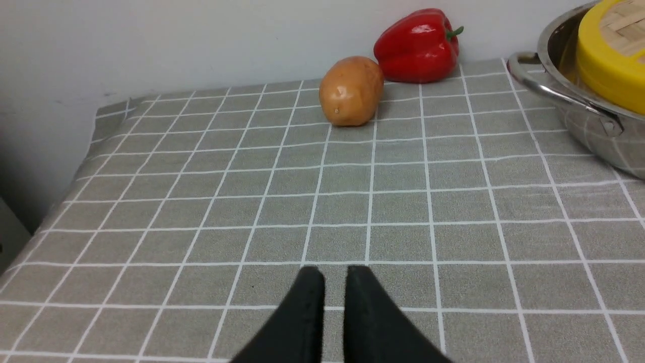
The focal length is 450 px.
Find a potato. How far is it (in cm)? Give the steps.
Position in the image: (351, 89)
Opposite edges: (351, 56), (351, 126)
Size in pixels = 126 - 56 = 70 px
Physical size ≈ 7.1 cm
Depth = focal length × physical size / size in pixels = 450 × 7.1 / 70 = 45.6 cm
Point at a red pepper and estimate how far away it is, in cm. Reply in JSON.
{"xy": [417, 46], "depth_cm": 47.7}
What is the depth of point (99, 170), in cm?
46.4
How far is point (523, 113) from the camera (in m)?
0.43
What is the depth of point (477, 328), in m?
0.27
